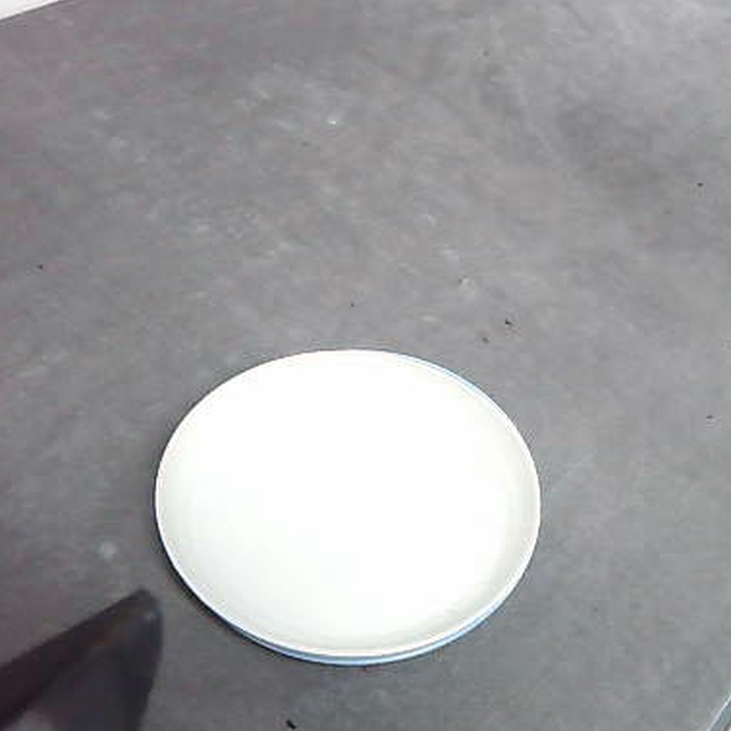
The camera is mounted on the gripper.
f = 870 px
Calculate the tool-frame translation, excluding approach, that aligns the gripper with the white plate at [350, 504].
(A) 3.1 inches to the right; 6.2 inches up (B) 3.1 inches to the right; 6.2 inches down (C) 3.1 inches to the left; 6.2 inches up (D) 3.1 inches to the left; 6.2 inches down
(D) 3.1 inches to the left; 6.2 inches down
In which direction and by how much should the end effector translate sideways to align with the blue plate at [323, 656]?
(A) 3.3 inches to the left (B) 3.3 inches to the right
(A) 3.3 inches to the left
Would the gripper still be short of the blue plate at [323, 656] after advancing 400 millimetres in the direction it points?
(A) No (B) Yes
(A) No
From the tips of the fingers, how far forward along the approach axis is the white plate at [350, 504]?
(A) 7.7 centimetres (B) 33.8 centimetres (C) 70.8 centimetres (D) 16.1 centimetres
(B) 33.8 centimetres
